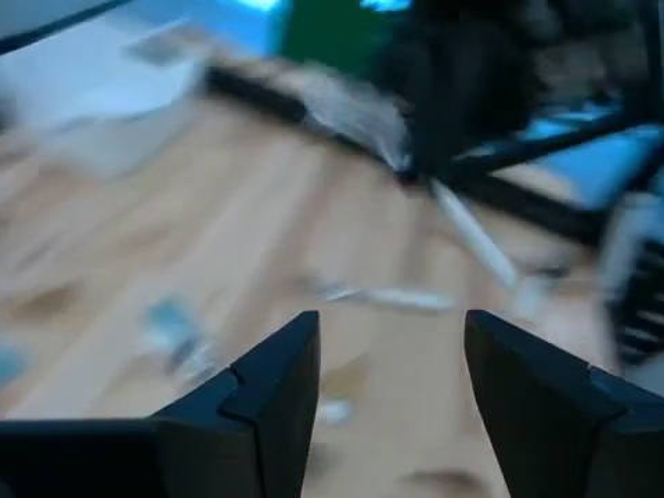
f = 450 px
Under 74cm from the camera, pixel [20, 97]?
yes

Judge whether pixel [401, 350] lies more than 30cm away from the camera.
yes

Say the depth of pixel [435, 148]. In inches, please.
8.4in

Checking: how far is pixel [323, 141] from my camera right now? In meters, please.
0.658m

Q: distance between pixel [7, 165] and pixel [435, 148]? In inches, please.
18.0in

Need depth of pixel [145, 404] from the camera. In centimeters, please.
33.5cm

